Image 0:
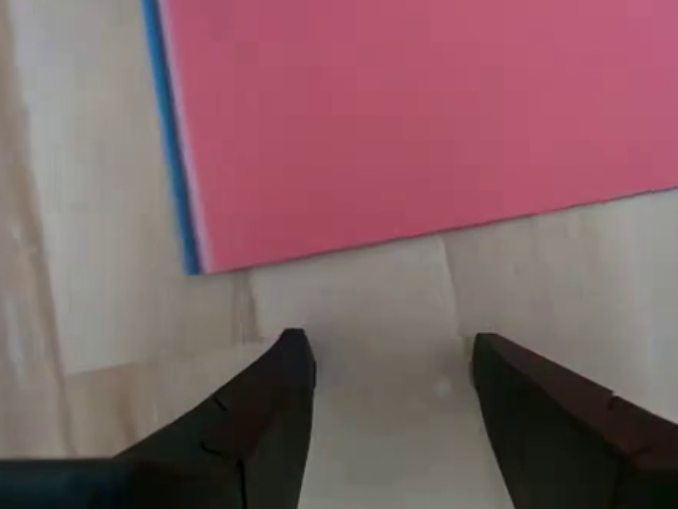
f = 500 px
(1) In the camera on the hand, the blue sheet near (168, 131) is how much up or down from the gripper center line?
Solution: 45 millimeters up
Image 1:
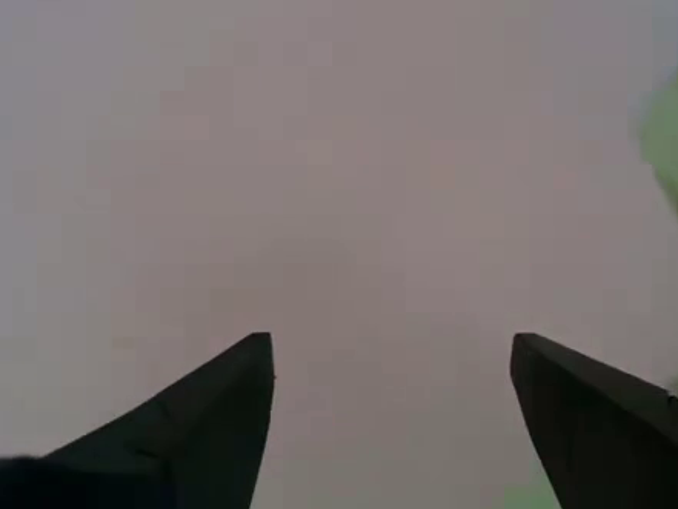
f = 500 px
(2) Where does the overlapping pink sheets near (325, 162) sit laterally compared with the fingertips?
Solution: 20 millimeters left
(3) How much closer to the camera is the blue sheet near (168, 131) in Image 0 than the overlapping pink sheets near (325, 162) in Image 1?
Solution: 42 millimeters
